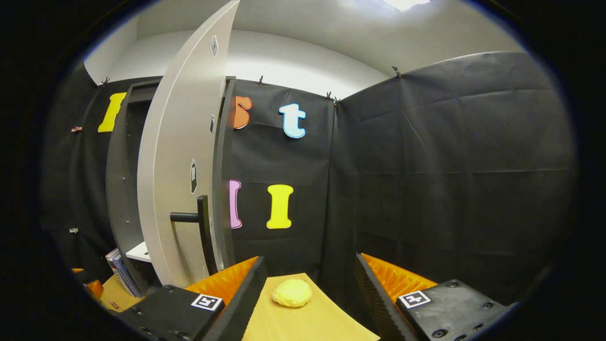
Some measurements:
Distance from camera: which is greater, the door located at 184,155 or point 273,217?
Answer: point 273,217
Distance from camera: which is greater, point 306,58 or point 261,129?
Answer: point 306,58
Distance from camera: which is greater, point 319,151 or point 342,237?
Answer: point 319,151
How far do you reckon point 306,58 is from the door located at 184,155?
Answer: approx. 174.9 centimetres
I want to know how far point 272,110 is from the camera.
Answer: approx. 113.4 centimetres
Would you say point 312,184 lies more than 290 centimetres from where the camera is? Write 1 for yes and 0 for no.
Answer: 0
